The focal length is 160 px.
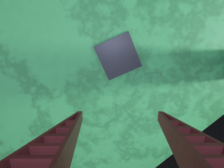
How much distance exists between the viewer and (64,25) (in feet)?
1.257

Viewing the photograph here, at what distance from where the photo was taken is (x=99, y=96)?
0.443m

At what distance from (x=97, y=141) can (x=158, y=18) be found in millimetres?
392

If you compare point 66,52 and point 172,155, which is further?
point 172,155

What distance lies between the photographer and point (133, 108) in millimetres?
457

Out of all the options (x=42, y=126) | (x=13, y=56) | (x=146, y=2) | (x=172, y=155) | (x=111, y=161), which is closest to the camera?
(x=146, y=2)

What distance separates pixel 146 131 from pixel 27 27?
435 mm

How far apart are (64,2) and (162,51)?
26.8cm

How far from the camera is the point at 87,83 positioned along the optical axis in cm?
43.0

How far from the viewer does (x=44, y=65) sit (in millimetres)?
411

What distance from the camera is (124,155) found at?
20.01 inches

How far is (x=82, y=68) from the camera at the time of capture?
41.7cm

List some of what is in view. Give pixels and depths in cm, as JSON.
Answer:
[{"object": "tile", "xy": [118, 55], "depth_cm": 40.3}]

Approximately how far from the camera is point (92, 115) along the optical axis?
1.513 feet

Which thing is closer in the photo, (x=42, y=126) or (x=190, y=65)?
(x=190, y=65)

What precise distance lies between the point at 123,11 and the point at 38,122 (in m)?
0.389

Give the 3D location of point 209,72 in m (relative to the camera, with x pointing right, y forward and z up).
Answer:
(0.268, 0.430, 0.033)

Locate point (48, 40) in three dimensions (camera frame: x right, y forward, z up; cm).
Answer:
(-15.9, 39.2, 11.0)
